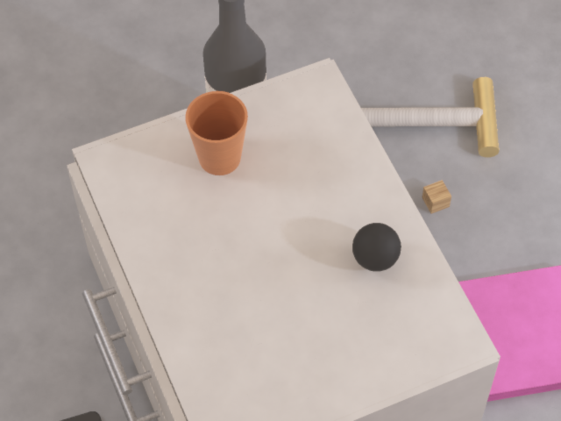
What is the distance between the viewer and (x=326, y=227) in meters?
1.55

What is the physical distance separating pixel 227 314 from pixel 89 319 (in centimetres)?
30.6

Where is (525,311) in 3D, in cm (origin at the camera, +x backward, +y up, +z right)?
(-172.7, -12.2, 29.6)

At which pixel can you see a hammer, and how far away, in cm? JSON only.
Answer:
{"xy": [449, 117], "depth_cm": 187.0}

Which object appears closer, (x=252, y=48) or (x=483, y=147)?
(x=252, y=48)

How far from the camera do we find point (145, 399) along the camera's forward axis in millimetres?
1695

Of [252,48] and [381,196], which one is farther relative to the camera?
[252,48]

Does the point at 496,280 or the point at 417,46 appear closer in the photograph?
the point at 496,280

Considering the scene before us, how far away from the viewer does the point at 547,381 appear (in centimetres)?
168.0

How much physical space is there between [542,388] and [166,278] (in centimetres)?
48.0

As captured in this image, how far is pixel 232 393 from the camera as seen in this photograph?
57.28 inches

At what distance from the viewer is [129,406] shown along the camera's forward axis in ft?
5.32

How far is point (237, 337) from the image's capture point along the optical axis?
148.7 cm

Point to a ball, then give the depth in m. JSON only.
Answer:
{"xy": [376, 246], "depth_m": 1.485}

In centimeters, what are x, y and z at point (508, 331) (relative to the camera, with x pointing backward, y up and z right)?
(-171.4, -14.4, 27.4)

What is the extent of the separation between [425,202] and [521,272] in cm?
15.8

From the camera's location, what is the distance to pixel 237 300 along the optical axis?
150.9 cm

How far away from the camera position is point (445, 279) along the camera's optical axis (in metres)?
1.52

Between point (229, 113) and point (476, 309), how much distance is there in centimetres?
40.4
